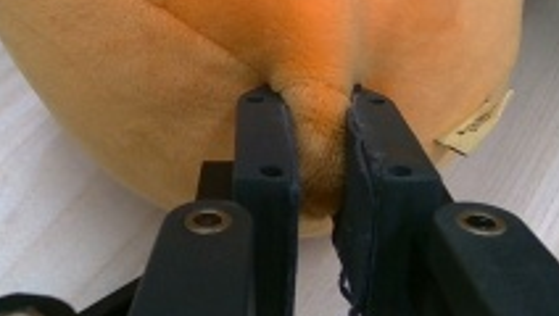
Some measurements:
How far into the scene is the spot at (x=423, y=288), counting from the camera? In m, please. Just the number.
0.078
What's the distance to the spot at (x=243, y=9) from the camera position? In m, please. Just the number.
0.090
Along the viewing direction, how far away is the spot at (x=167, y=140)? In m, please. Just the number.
0.110
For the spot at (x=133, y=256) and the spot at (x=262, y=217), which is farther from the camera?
spot at (x=133, y=256)
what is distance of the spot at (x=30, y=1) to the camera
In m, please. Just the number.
0.095
